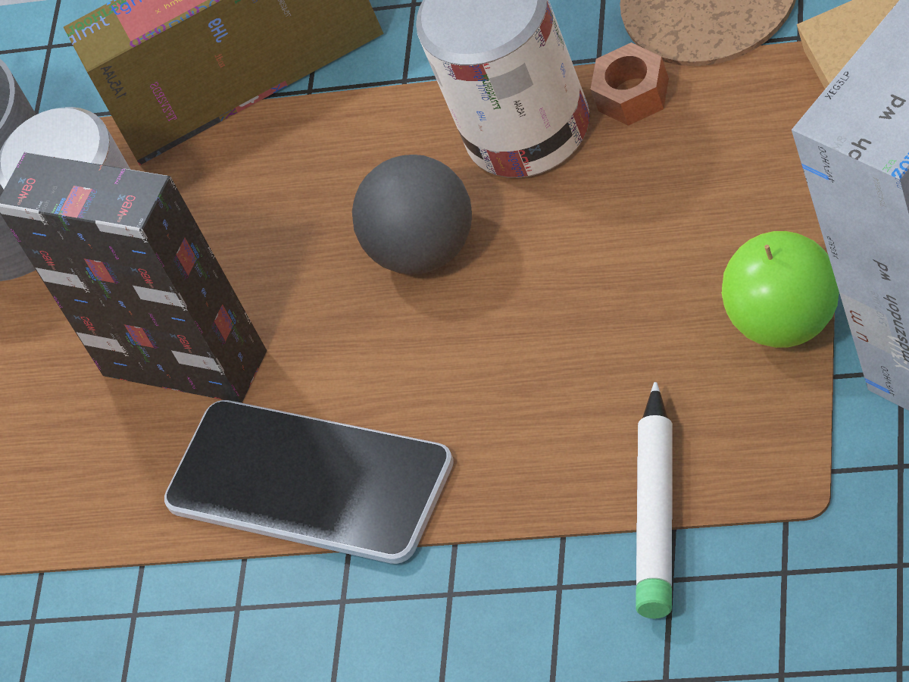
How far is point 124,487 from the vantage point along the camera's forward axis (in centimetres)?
175.8

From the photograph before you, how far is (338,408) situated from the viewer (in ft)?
5.740

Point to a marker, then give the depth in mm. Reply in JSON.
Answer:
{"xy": [654, 510], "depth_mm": 1635}

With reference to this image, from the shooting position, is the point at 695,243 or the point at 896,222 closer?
the point at 896,222

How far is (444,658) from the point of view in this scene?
164.2 cm

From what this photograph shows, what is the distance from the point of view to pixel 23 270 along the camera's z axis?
1.864 m

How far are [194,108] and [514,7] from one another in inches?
9.43

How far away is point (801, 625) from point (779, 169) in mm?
290

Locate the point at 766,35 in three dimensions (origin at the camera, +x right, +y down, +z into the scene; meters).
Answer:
(0.178, -0.174, 1.814)

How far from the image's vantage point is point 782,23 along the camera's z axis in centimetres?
181.9

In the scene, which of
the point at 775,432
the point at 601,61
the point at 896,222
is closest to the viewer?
the point at 896,222

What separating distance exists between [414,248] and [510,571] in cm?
19.7

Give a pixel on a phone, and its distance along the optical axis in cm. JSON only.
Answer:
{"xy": [310, 480], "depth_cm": 171.6}

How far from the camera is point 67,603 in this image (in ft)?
5.663

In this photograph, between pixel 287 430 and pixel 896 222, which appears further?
pixel 287 430

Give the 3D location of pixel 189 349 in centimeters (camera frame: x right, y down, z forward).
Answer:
(-14.4, 0.5, 173.6)

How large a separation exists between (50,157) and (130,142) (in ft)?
0.623

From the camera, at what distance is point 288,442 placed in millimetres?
1735

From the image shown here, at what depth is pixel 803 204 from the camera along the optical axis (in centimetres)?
174.4
